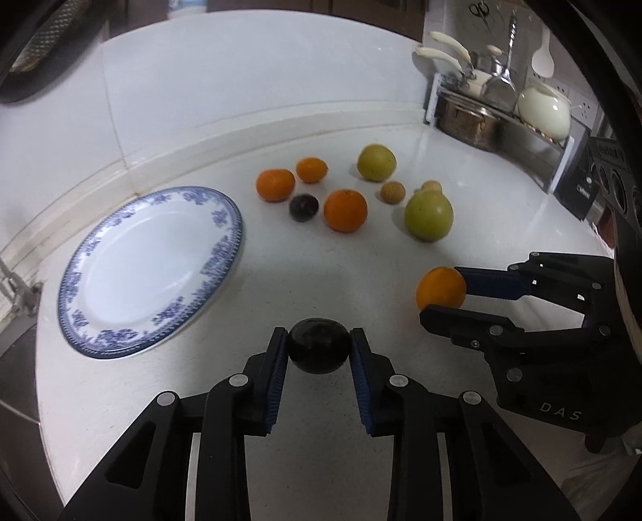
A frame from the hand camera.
Who's closer to the camera, the small dark round fruit at (319,351) or the spot at (387,196)?

The small dark round fruit at (319,351) is the nearer one.

So which is further, the spot at (213,207) or the spot at (351,326)?

That would be the spot at (213,207).

For this image, determine the depth of the spot at (132,265). I need it in centimeters.

It's roughly 19.0 cm from the lens.

Tell me the distance from the camera to the spot at (467,297). I need it in centimeters.

18.4 cm.

How much distance separates the camera from the spot at (435,413)? I need it in centimeters.

Close to 6.0 cm.

How far back from the lens is the spot at (255,217)? I need it in centimeters.

The camera is 24.0 cm from the spot at (255,217).

